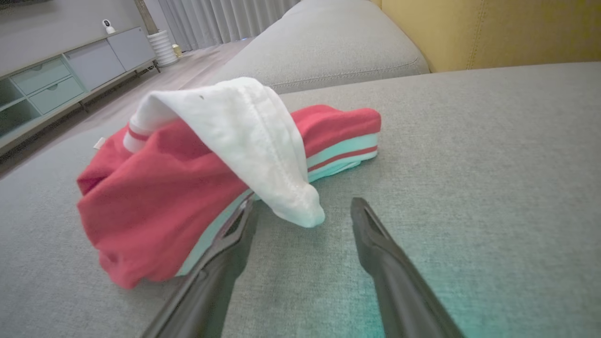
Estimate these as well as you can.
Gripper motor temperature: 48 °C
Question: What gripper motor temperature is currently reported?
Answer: The reported gripper motor temperature is 48 °C.

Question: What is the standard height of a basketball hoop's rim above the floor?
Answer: 10 feet (about 3.05 metres).

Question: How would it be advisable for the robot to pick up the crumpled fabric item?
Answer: Pinch a raised fold and lift gently.

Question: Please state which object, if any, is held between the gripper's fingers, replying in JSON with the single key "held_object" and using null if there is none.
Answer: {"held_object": null}

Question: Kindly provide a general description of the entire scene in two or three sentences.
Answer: A crumpled red and white fabric item with pale striped bands lies on a grey upholstered surface, in front of the two dark fingers of a gripper. Behind it are a grey cushion and a mustard-yellow upholstered section. In the background, a low cabinet stands along a wall, and grey curtains hang nearby.

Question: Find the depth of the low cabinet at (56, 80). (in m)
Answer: Roughly 1.681 m

